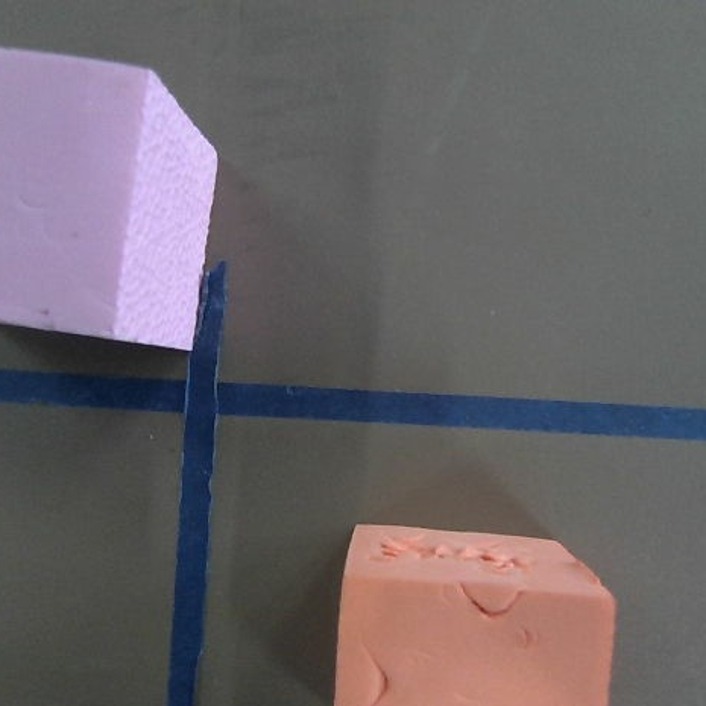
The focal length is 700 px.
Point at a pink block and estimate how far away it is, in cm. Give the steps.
Position in the image: (75, 173)
Opposite edges: (43, 328), (80, 59)
Size in pixels = sqrt((80 - 43)**2 + (328 - 59)**2) = 272 px
Actual size ~ 6.0 cm
Distance = focal length * actual size / size in pixels = 700 * 6.0 / 272 = 15.4 cm
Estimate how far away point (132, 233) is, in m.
0.155
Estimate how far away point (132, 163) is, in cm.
15.3
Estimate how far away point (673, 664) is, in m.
0.217
